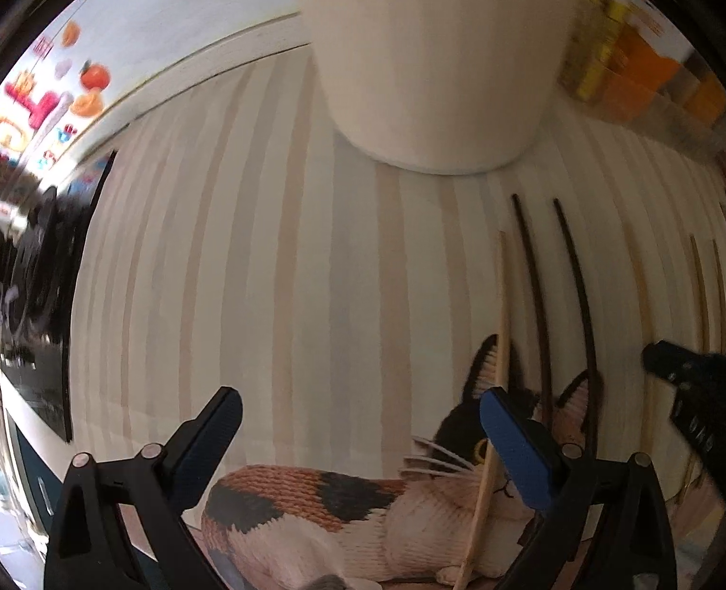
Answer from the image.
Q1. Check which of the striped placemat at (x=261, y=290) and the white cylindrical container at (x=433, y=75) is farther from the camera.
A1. The striped placemat.

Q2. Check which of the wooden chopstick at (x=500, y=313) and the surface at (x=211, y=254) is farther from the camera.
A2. The surface at (x=211, y=254).

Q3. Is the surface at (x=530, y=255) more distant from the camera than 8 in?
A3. No.

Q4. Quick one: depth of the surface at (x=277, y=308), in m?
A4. 0.167 m.

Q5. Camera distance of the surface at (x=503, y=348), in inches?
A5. 5.5 in.

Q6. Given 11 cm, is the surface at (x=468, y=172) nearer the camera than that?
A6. No.

